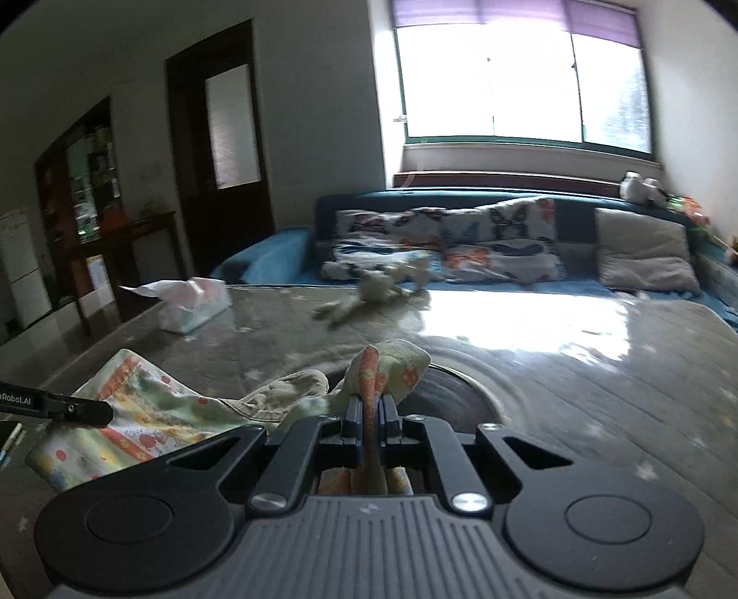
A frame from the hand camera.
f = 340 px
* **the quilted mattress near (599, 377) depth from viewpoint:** 332 millimetres.
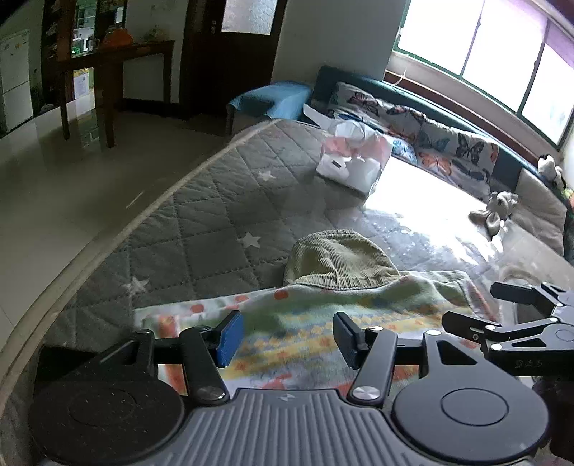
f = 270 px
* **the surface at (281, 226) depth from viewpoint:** 280 millimetres.
